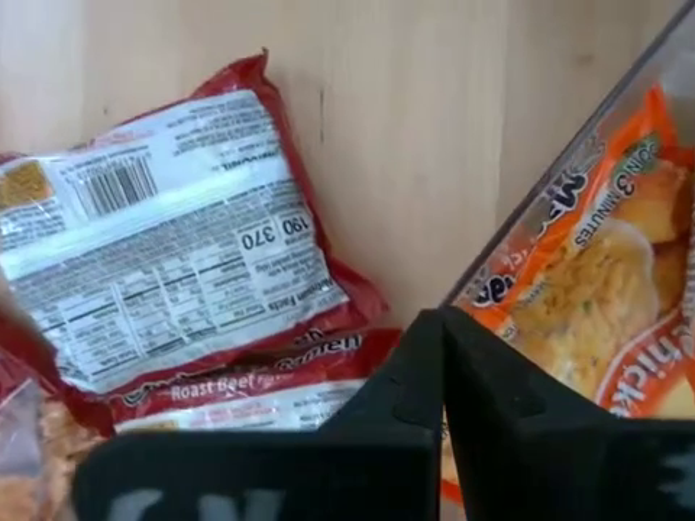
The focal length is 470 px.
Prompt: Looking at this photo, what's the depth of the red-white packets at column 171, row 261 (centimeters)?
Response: 16.5 centimeters

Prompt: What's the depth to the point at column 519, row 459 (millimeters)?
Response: 55 millimeters

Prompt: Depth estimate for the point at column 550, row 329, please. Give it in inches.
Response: 5.2 inches

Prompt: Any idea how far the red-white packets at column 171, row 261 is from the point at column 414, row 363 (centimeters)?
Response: 11.4 centimeters

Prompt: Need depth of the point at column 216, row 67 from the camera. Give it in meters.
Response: 0.189 meters

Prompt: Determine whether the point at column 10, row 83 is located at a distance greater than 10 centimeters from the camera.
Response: Yep

